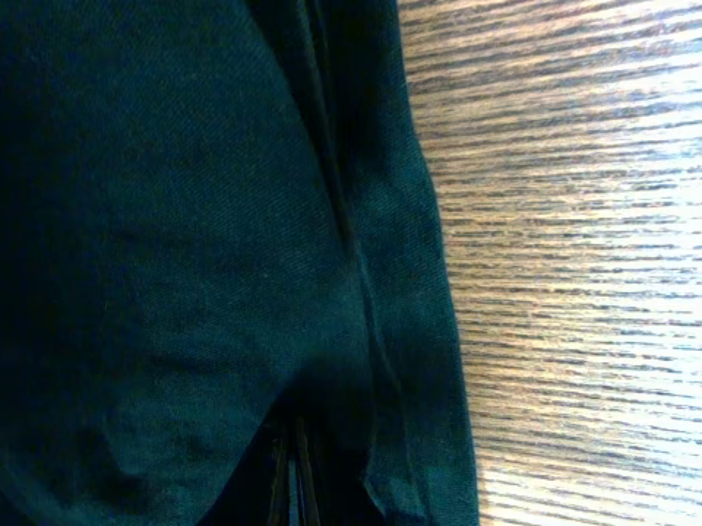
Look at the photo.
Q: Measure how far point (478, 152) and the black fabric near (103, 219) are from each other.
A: 6.5 cm
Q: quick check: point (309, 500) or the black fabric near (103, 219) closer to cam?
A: point (309, 500)
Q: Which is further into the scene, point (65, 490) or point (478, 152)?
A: point (65, 490)
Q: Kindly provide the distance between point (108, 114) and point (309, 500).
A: 6.7 cm
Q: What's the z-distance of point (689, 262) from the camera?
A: 6.7 cm
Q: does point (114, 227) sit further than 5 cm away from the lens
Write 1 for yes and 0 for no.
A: 1
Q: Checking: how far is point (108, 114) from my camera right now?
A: 7.5 cm
